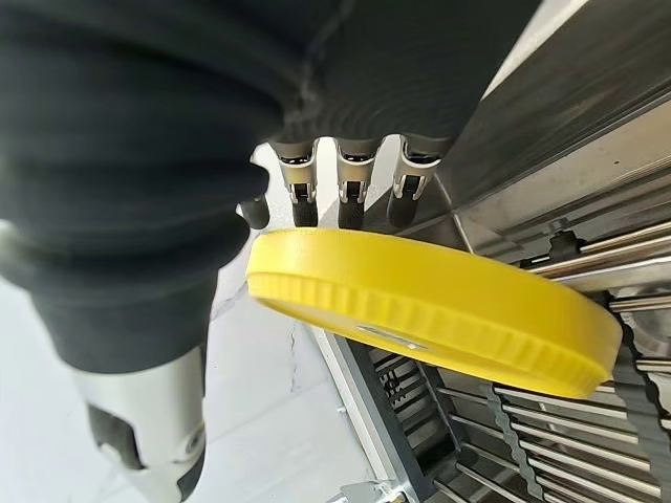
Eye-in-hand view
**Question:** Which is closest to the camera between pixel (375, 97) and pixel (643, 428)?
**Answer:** pixel (375, 97)

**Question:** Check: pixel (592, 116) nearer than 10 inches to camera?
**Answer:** yes

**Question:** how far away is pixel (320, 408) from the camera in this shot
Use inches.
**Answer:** 18.8

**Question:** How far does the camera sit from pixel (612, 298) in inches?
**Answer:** 5.9

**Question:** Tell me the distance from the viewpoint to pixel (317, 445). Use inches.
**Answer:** 18.5

